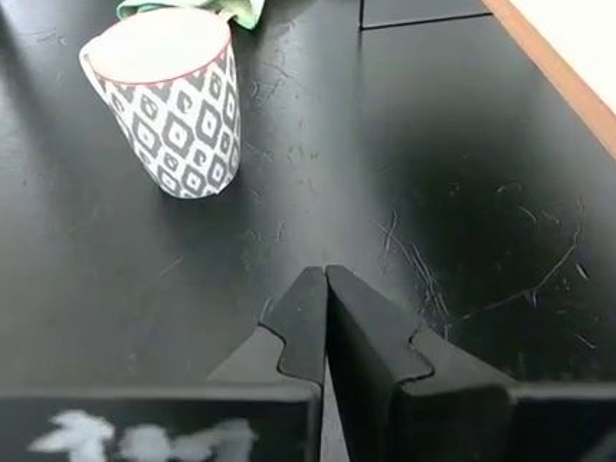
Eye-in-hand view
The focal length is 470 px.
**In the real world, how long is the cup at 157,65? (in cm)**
12.2 centimeters

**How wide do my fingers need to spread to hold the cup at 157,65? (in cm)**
8.0 centimeters

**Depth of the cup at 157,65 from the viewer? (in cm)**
26.0 centimeters

